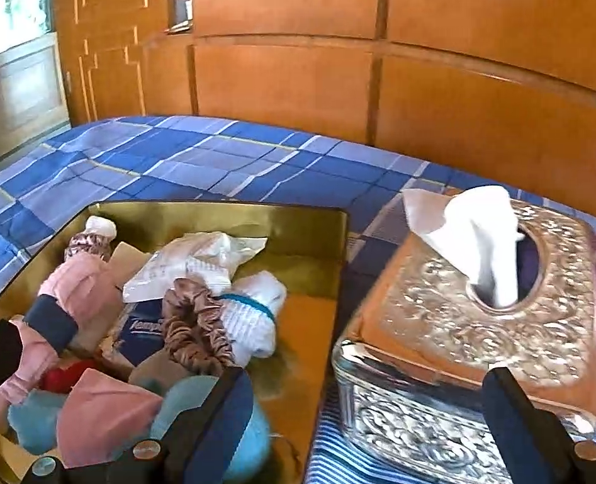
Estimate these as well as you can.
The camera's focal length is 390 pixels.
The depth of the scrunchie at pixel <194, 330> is 8.7 in.
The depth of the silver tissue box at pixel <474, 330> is 5.5 in.
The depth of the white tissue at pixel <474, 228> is 6.1 in.
